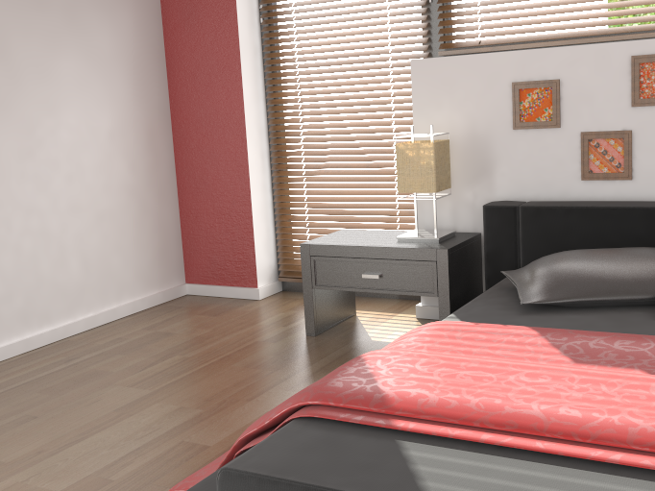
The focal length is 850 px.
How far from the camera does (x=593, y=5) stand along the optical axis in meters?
3.70

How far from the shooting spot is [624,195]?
3.50 meters

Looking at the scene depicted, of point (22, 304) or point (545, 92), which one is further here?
point (22, 304)

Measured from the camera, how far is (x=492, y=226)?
360cm

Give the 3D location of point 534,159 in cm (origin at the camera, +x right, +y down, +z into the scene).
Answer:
(88, -37, 365)

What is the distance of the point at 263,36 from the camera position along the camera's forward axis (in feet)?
14.8

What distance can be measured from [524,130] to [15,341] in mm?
2435

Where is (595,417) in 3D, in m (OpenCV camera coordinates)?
(0.56, 0.36, 1.79)

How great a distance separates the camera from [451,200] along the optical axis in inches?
152

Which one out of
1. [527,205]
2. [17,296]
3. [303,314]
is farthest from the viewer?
[303,314]

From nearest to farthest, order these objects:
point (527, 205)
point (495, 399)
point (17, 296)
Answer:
point (495, 399) < point (527, 205) < point (17, 296)

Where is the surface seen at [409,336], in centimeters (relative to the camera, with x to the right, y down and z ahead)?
(25, 27, 257)

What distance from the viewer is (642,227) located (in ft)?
10.8

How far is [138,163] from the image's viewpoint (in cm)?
449

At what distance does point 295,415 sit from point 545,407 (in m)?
0.57

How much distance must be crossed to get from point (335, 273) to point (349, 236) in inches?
9.4

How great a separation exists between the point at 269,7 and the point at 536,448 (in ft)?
10.8

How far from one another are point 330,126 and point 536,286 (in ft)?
6.01

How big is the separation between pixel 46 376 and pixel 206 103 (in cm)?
177

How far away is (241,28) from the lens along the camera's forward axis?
4410 mm

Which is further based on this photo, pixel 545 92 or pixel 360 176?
pixel 360 176

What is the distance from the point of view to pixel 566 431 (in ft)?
5.76

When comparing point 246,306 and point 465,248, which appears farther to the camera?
point 246,306
